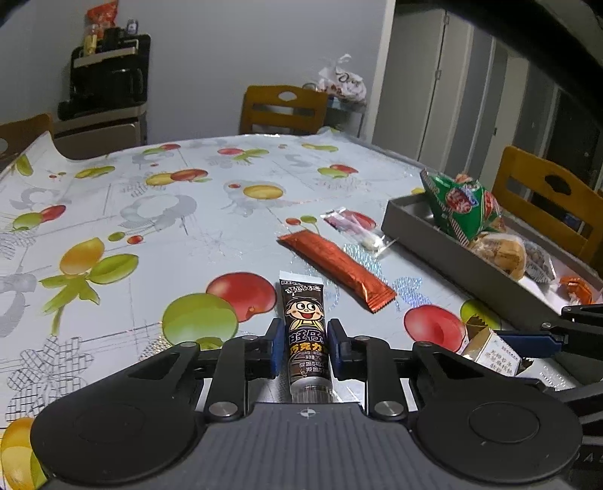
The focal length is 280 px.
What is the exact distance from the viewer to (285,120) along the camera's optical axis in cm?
132.4

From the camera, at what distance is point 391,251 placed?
11.44 inches

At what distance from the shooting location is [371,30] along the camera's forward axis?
1296 mm

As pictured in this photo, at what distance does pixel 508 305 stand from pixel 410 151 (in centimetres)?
260.9

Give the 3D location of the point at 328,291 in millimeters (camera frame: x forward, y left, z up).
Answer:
(226, -16, -27)

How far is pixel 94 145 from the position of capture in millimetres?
761

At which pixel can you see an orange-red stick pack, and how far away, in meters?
(335, 267), 0.234 meters

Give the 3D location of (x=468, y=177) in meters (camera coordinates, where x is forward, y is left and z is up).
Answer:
(0.332, -0.218, 0.110)

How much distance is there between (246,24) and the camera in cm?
103.6

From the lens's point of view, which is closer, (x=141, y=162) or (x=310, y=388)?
(x=310, y=388)

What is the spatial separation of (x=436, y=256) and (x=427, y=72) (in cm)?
259.9

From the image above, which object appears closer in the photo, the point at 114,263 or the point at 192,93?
the point at 114,263

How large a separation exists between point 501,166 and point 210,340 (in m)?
0.92

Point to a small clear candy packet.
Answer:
(354, 230)

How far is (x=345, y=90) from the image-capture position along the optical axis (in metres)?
1.25

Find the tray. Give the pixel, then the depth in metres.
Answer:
[433, 241], 0.261 metres

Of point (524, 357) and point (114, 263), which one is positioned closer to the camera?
point (524, 357)

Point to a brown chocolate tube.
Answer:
[302,301]

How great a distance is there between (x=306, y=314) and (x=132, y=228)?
0.23 metres

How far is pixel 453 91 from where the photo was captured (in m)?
1.89

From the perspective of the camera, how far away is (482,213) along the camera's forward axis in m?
0.29
